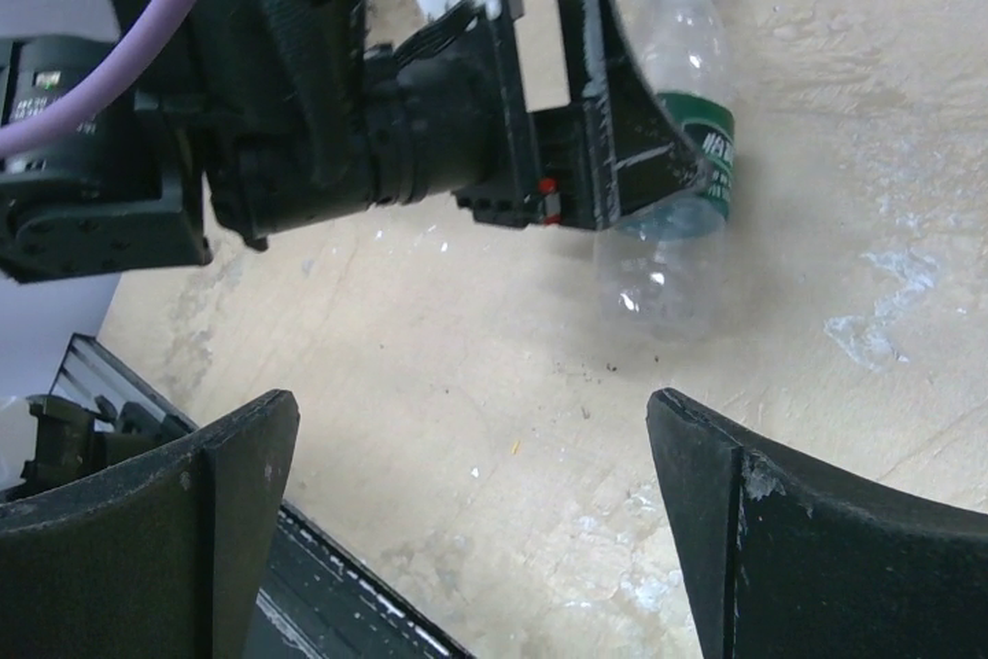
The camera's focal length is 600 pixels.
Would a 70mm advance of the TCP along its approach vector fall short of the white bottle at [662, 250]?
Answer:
Yep.
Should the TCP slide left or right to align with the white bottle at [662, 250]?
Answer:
Right.
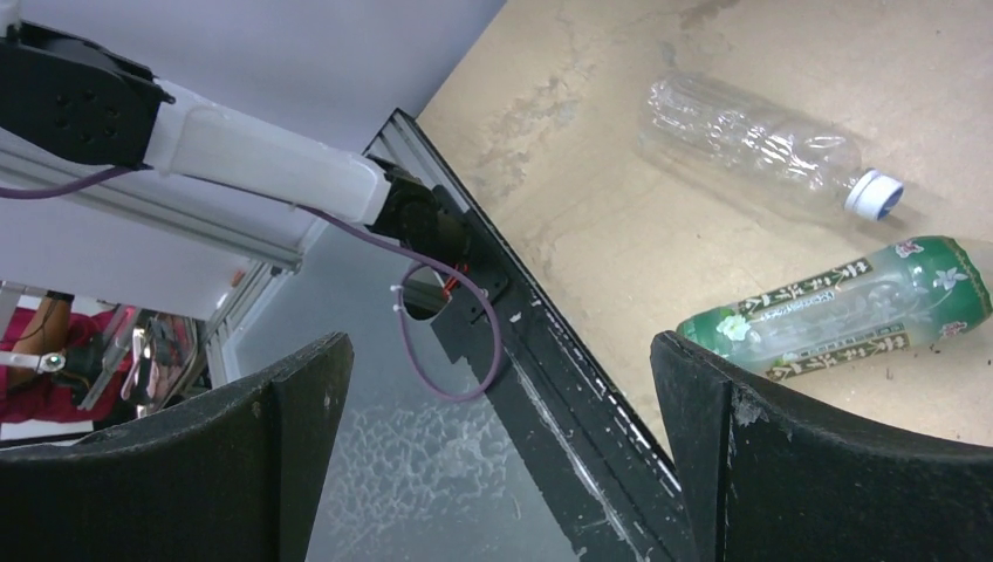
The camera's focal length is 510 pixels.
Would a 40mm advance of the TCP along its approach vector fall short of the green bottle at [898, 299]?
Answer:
Yep.
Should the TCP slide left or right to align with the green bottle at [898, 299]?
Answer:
Right.
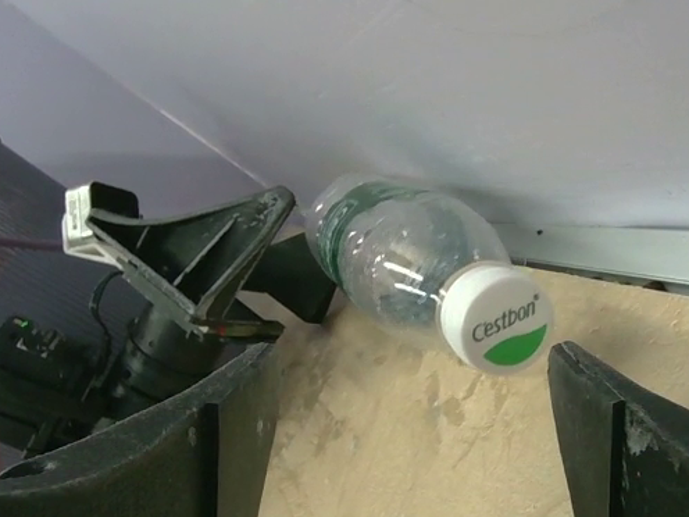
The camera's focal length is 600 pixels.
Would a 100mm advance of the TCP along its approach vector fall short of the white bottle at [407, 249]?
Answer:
Nope.
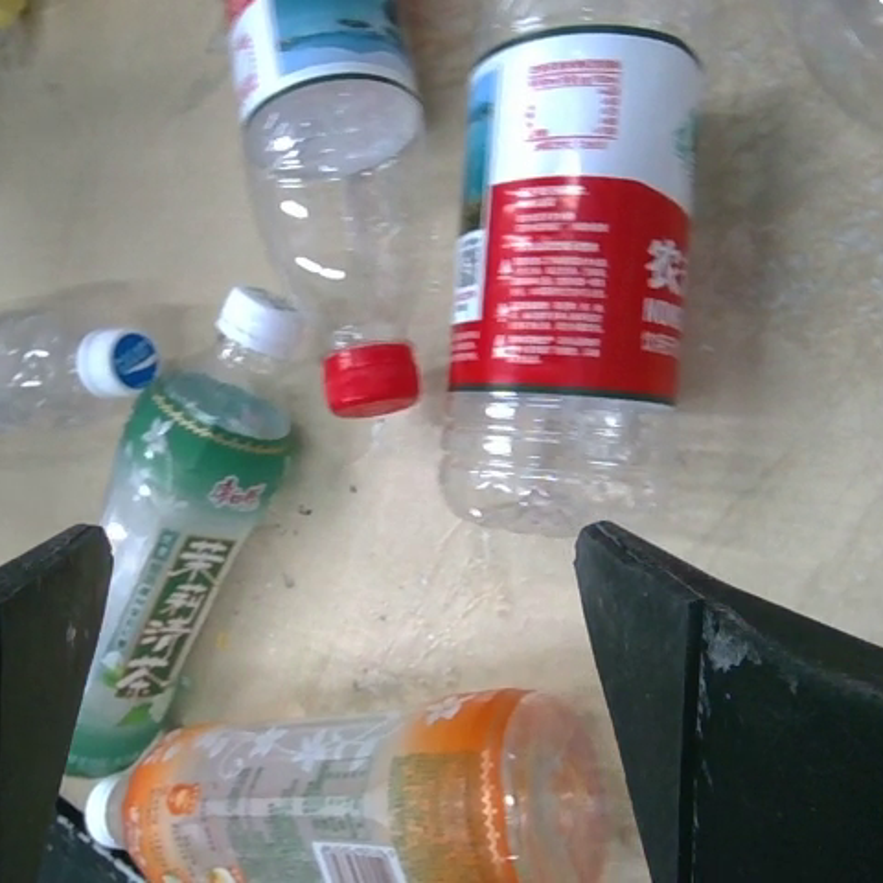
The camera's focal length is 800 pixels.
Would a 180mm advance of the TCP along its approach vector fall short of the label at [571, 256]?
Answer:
Nope.
